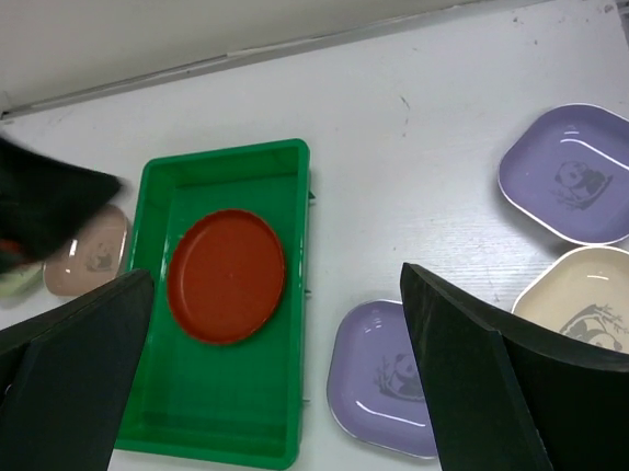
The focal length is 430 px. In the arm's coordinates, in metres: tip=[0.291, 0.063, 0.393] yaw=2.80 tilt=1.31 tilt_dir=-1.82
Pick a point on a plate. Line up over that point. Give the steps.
Plate: at (375, 392)
Spot straight below the gripper: (402, 369)
Offset right in the picture ≈ -0.031 m
Offset up in the picture ≈ -0.023 m
Picture right, in the arm's axes = (cos(yaw), sin(yaw)) = (cos(2.80), sin(2.80)) = (-0.942, 0.335)
Picture up, in the arm's axes = (-sin(yaw), cos(yaw)) = (-0.335, -0.942)
Move = offset right · picture right + offset up · picture up = -0.031 · (-0.942, 0.335) + (-0.023) · (-0.335, -0.942) = (0.037, 0.011) m
New position = tip + move = (0.291, 0.063) + (0.037, 0.011) = (0.328, 0.074) m
Distance to move = √(0.037² + 0.011²) = 0.039 m
Lined up already (within 0.02 m)? 0.039 ≥ 0.02, so no
